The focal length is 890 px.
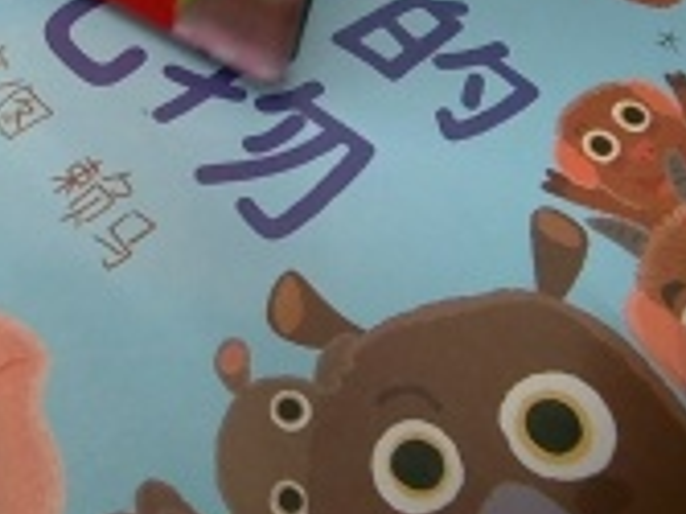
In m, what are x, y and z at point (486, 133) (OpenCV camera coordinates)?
(0.018, -0.016, 0.117)

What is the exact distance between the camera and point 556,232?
0.368 ft

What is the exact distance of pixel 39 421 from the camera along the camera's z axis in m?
0.093

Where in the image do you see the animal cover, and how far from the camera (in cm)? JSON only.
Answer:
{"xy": [466, 462], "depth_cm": 9.9}

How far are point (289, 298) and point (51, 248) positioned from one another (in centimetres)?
2.8

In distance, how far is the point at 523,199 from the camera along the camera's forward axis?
11.4cm

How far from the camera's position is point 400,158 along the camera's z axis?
0.113 meters

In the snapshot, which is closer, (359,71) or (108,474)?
(108,474)

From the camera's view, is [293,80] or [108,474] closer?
[108,474]

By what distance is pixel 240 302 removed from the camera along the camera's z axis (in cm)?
10.2

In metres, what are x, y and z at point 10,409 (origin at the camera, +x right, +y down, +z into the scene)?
(-0.036, 0.016, 0.093)

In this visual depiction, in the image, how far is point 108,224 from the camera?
4.06 inches

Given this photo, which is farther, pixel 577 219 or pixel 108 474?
pixel 577 219

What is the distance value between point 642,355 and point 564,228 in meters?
0.017

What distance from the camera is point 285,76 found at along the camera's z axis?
11.6 cm

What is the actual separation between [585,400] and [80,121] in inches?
2.63

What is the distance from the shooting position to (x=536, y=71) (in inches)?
4.80
